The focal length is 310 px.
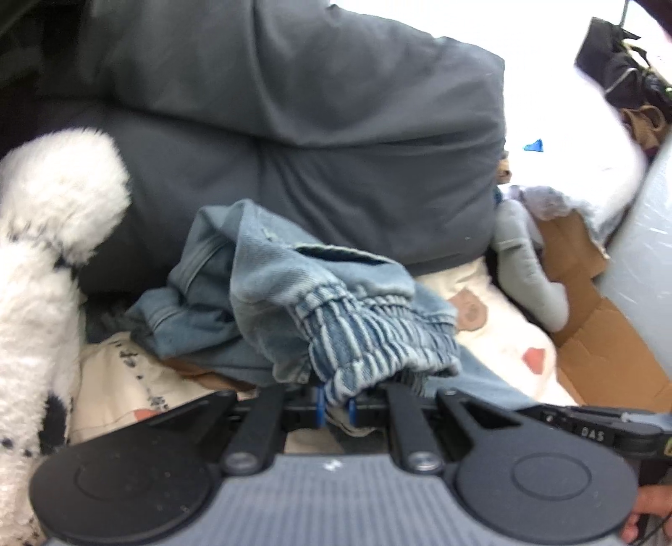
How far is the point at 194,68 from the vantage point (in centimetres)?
21.3

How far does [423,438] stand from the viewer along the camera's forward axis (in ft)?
0.243

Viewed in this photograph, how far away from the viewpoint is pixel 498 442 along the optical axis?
66 mm

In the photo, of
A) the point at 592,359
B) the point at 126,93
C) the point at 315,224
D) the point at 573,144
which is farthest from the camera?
the point at 592,359

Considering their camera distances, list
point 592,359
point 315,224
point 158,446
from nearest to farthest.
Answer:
point 158,446 → point 315,224 → point 592,359

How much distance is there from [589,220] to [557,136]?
0.678 feet

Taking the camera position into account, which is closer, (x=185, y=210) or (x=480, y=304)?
(x=185, y=210)

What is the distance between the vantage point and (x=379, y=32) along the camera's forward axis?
284 millimetres

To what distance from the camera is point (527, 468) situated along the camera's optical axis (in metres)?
0.055

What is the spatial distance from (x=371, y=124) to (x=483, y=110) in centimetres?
22.6

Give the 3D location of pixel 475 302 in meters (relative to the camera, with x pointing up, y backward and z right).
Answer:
(0.000, -0.513, 0.247)

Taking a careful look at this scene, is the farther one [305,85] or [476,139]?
[476,139]

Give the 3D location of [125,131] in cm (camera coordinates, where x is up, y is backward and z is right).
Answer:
(16.1, -21.7, -19.6)

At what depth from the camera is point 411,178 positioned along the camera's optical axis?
1.373ft

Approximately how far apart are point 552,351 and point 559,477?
1.966 ft

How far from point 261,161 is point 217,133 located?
0.062m

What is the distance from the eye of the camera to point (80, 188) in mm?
153

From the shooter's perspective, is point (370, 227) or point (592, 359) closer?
point (370, 227)

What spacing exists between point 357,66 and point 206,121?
0.181m

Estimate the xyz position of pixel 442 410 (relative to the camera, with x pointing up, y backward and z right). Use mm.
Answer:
(-36, -95, 36)

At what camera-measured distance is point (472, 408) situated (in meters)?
0.093

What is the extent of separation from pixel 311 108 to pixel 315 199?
11.4 centimetres

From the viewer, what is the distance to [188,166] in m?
0.270
